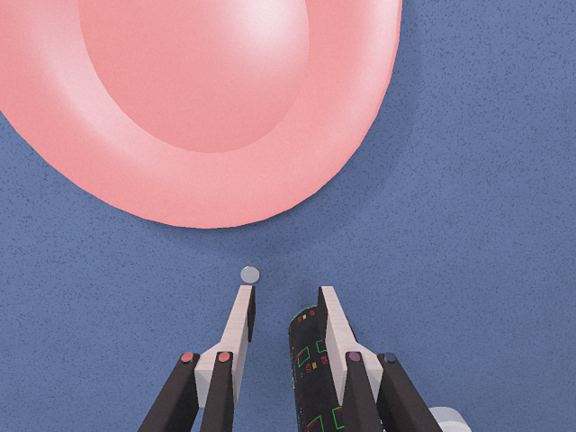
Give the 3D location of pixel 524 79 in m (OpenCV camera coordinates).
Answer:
(0.193, -0.112, 0.189)

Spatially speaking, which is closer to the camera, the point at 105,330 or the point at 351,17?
the point at 351,17

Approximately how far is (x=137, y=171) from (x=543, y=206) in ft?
1.21

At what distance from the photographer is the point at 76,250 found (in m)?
0.20

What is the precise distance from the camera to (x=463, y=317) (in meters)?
0.26

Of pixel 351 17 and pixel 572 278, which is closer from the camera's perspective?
pixel 351 17

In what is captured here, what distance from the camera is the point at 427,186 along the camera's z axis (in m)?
0.21

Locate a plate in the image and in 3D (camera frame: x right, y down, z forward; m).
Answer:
[196, 97], at (-0.067, -0.087, 0.170)

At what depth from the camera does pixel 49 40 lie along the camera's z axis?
14.9cm

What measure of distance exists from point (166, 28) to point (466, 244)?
314mm

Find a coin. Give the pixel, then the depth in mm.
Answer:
(249,274), 221 mm

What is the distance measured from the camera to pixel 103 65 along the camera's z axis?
0.16 m

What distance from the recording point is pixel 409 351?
272 millimetres

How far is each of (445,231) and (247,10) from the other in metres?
0.25

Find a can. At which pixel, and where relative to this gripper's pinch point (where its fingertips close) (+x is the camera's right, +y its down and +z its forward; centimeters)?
(313, 376), offset (2.0, 6.3, 1.8)

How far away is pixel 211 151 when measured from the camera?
182mm

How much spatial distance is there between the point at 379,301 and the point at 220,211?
18.9cm

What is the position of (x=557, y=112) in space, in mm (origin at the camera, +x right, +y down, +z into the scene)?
(233, -90, 199)

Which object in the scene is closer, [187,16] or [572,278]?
[187,16]

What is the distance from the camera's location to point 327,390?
15.7 cm
